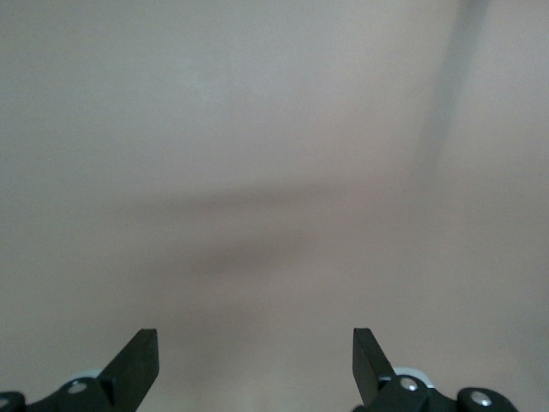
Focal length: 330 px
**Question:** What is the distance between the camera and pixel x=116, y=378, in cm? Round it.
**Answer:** 11 cm

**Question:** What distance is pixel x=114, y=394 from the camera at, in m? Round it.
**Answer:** 0.11 m

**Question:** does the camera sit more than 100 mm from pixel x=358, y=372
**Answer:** yes

